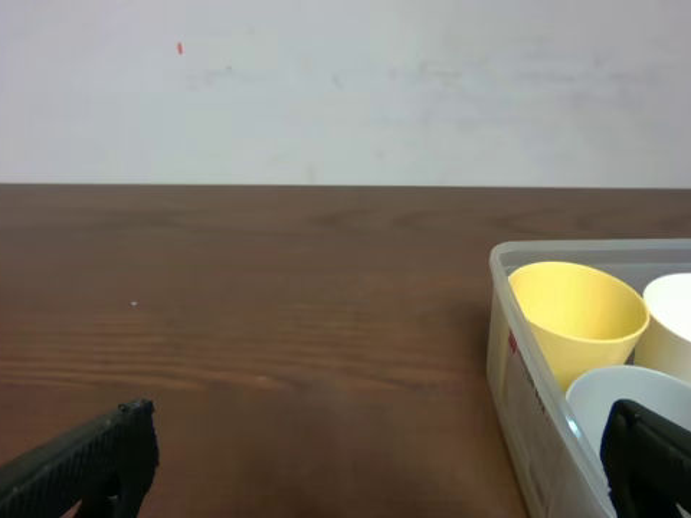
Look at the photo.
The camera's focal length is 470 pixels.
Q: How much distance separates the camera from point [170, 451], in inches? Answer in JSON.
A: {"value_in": 11.0}
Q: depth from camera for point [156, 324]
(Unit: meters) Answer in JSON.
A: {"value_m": 0.381}
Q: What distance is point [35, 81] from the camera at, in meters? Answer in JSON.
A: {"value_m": 0.562}
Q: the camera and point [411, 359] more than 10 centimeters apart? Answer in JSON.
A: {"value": true}
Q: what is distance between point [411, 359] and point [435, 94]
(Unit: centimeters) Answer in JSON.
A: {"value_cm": 33.8}
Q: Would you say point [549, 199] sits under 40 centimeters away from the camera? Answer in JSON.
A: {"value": false}
